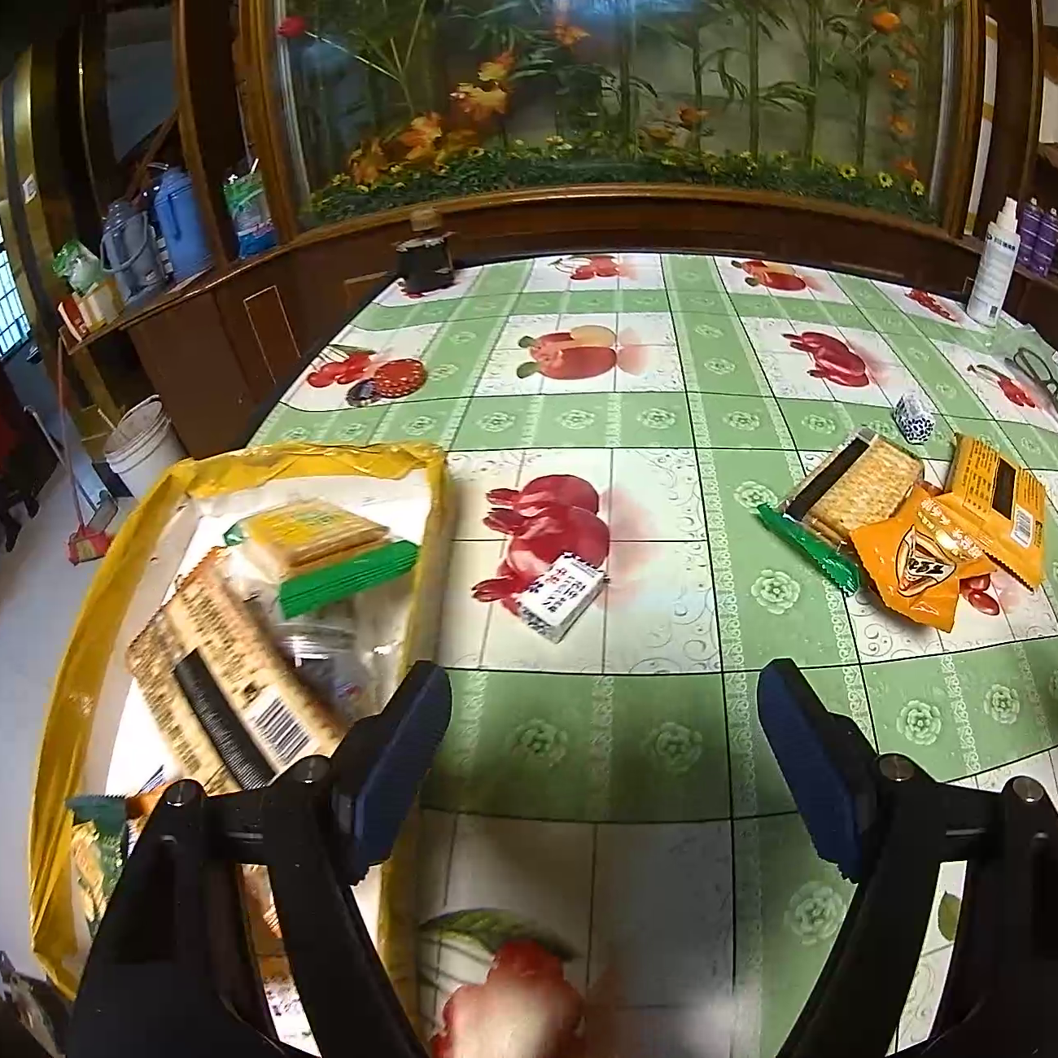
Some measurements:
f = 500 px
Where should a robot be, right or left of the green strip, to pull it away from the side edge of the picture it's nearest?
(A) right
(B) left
B
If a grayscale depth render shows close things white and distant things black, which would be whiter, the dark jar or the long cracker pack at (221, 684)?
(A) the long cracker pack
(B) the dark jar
A
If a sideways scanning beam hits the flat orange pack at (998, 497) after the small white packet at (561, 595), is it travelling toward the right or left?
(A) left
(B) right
B
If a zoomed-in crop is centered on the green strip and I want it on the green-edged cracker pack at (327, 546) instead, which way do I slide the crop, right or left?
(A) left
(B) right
A
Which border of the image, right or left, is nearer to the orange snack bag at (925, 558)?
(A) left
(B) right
B
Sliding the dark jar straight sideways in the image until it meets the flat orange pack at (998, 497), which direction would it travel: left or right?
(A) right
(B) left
A
